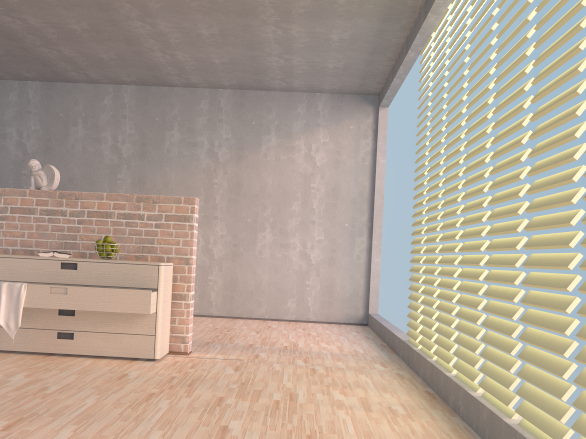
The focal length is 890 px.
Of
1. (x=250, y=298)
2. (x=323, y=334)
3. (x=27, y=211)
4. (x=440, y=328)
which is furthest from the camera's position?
(x=250, y=298)

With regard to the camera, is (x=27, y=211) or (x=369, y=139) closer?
(x=27, y=211)

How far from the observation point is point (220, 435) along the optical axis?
3.31 meters

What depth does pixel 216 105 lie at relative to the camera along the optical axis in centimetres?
961

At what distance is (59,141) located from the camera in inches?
378

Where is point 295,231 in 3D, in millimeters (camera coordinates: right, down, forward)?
(25, 131, 9546)

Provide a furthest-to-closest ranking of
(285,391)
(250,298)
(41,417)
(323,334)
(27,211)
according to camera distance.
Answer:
(250,298) > (323,334) > (27,211) > (285,391) > (41,417)

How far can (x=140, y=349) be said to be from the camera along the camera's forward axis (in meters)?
5.41

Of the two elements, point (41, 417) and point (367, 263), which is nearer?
point (41, 417)

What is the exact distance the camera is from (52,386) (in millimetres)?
4240

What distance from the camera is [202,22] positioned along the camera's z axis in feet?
22.7

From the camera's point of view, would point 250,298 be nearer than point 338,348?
No

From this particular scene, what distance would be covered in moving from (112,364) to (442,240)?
6.72 ft

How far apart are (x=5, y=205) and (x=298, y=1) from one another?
2456 millimetres

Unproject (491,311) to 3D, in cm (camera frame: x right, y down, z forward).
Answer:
(80, 37, 362)

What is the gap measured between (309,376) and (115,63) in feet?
14.9

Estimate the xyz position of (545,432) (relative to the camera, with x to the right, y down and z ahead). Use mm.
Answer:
(779, 659, 2755)

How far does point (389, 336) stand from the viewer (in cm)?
723

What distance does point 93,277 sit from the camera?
543cm

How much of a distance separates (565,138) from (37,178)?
412 centimetres

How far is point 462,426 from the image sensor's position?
3802 mm

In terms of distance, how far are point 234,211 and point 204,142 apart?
2.67ft

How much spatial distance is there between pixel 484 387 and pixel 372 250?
227 inches
